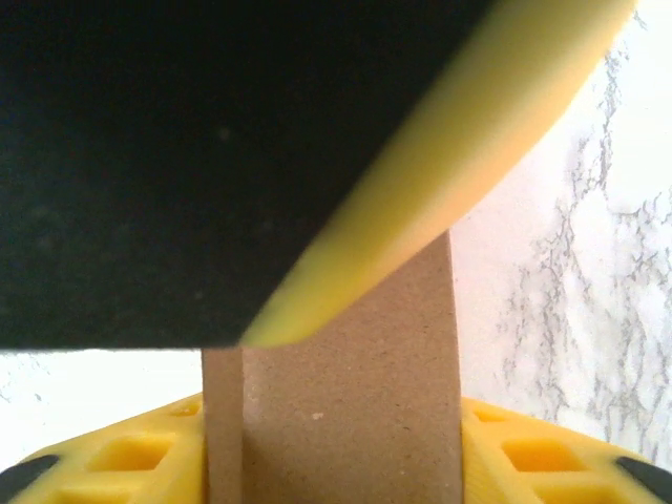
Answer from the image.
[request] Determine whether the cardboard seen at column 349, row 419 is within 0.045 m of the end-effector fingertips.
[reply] Yes.
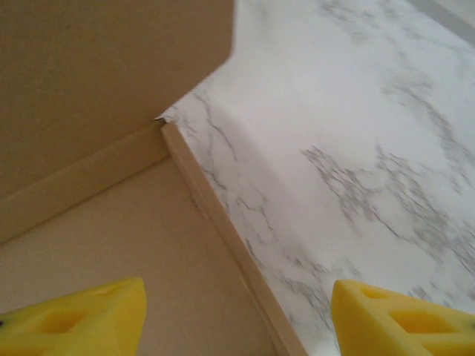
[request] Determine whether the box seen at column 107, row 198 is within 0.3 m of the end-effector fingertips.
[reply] Yes.
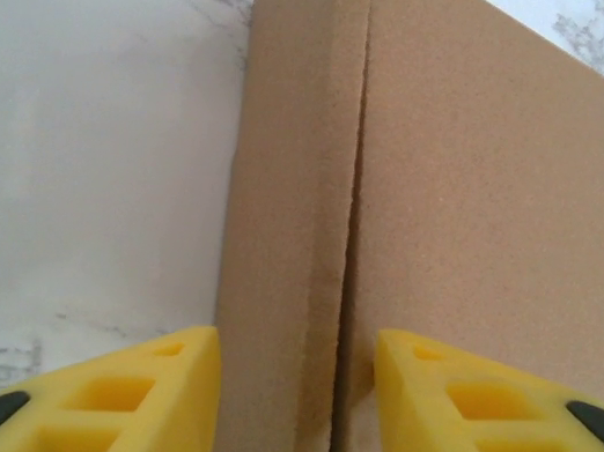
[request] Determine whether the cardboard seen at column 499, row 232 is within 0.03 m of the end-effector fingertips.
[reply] No.
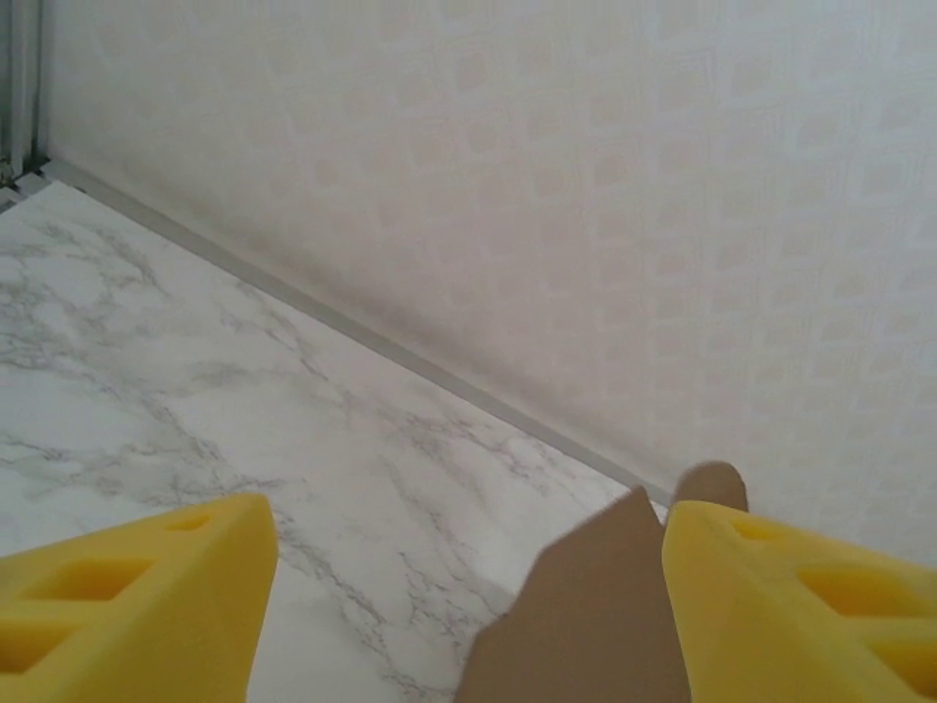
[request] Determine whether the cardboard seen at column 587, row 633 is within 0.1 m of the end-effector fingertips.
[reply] No.
